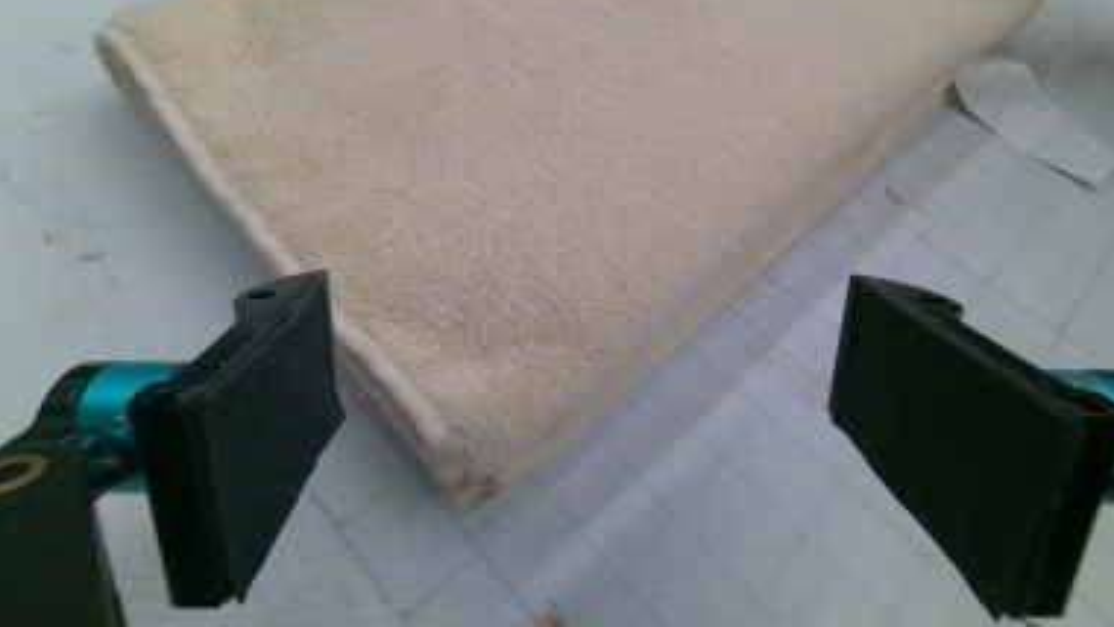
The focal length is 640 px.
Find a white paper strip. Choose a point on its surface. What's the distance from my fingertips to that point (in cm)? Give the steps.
Where the fingertips would meet: pixel (576, 317), depth ≈ 11.4 cm
White paper strip: pixel (1006, 101), depth ≈ 26.6 cm
Forward = object depth - fingertip depth = 26.6 - 11.4 = 15.2 cm
Right of the fingertips ≈ 19.5 cm
Down from the fingertips ≈ -8.1 cm
Total distance = √(forward² + right² + down²) = √(15.2² + 19.5² + (-8.1)²) = 26.0 cm
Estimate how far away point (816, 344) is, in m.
0.183
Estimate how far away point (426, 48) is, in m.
0.203
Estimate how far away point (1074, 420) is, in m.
0.061
